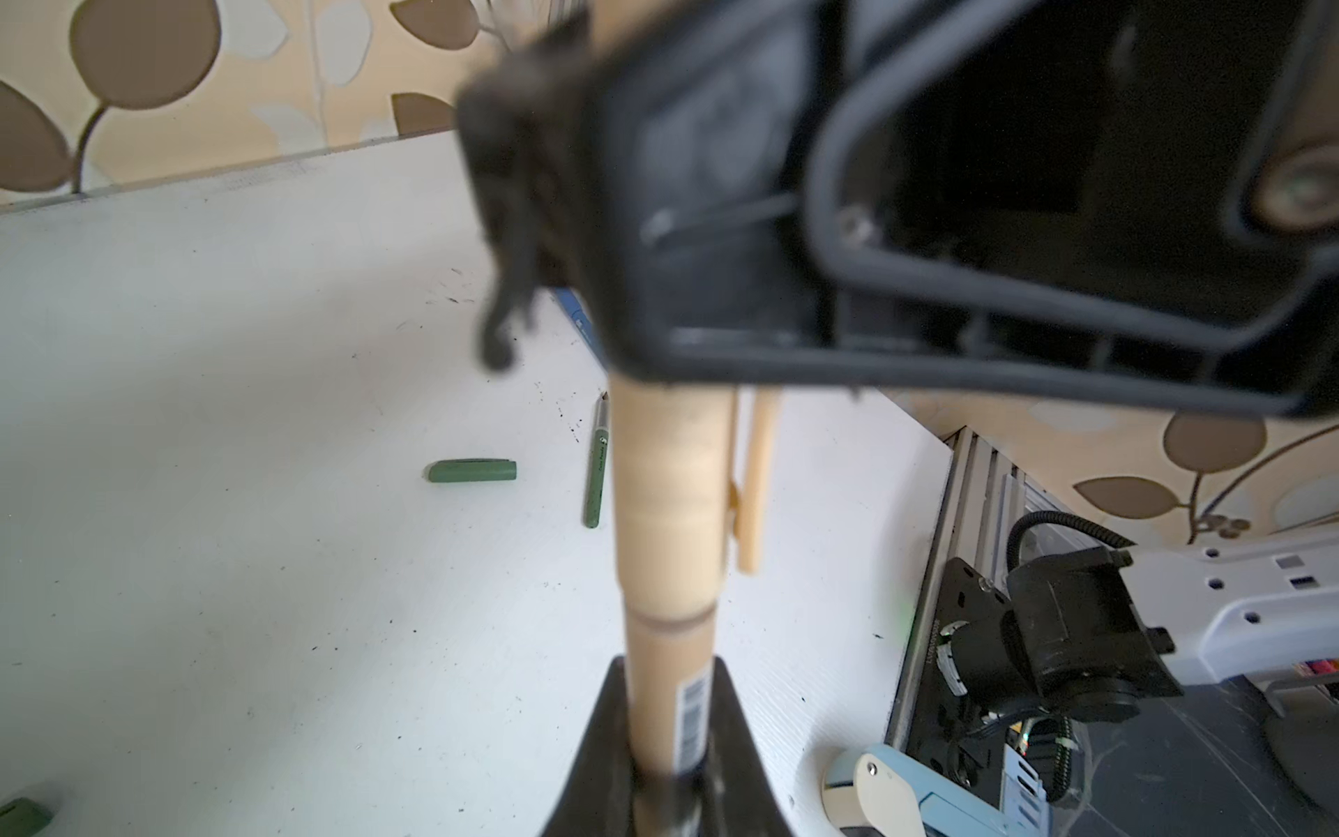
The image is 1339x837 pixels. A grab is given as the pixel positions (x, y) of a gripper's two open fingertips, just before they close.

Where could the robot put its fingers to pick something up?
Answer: [[472, 495], [477, 450]]

